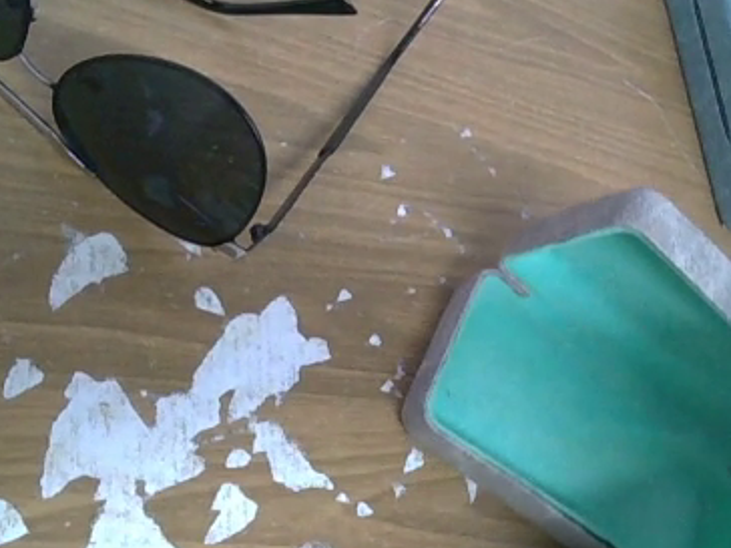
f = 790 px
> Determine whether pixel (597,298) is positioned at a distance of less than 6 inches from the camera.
no
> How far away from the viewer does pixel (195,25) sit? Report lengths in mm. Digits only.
262
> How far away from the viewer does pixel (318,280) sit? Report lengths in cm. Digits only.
25.9
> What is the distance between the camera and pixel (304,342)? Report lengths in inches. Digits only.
9.8
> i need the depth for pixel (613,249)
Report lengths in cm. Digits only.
24.3
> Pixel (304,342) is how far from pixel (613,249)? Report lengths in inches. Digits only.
3.9
